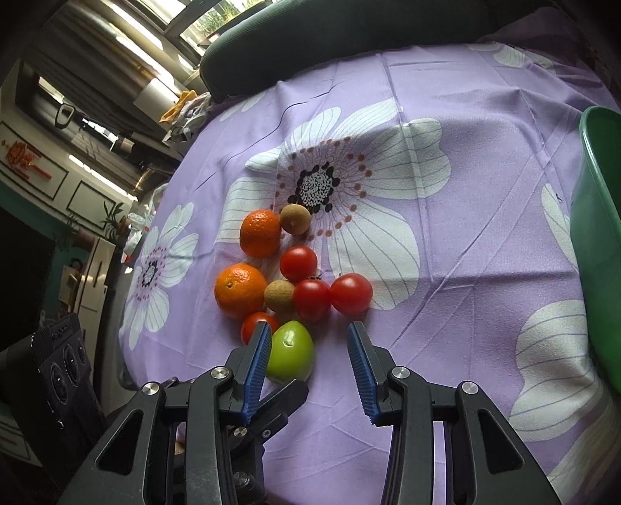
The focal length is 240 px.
Question: Can you tell if the green jujube seen at (292, 352) is more than 6.8 cm away from the camera? Answer yes or no.
Answer: yes

Question: Is point (271, 467) nearer to the camera than point (420, 147), or the other way round?
Answer: Point (271, 467) is nearer the lens.

Question: Point (490, 380) vs point (391, 340): is the first one farther from the camera? Answer yes or no.
Answer: no

Question: Please tell me the depth of the tomatoes seen at (350, 293) as seen from the camera. No need to be exact.
Answer: 15 cm, roughly.

Question: Depth estimate for point (429, 255), please. No need to be exact.
Answer: Around 14 cm.

Question: Can you tell how far point (145, 181) is from the camera? No need to be exact.
Answer: Approximately 187 cm.

